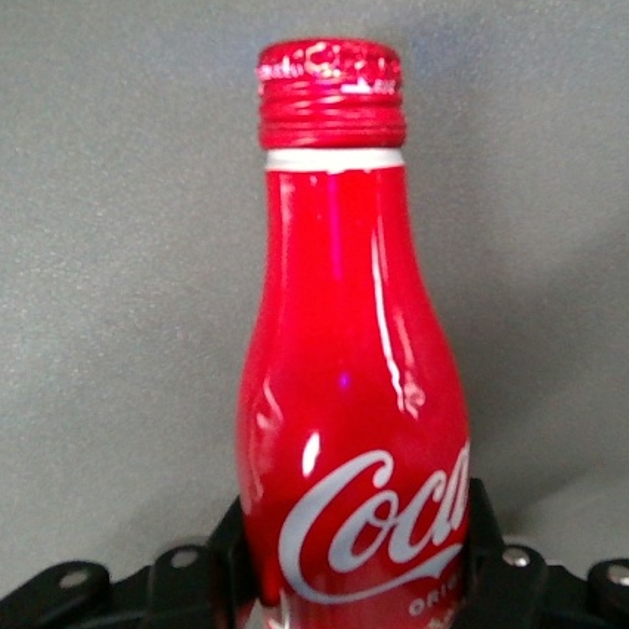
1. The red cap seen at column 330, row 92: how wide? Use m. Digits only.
0.024
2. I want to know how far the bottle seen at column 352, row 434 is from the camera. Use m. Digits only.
0.098
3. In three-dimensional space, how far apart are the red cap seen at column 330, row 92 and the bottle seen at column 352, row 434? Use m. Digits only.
0.057
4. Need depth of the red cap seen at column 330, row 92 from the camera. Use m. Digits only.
0.092
